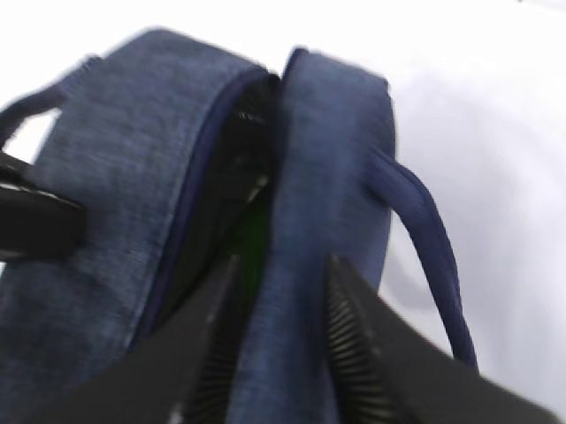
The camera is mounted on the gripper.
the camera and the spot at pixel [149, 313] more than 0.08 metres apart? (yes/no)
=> yes
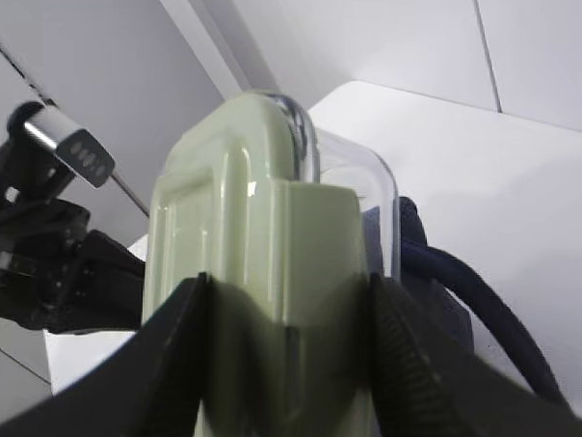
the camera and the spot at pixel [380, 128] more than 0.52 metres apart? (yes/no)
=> yes
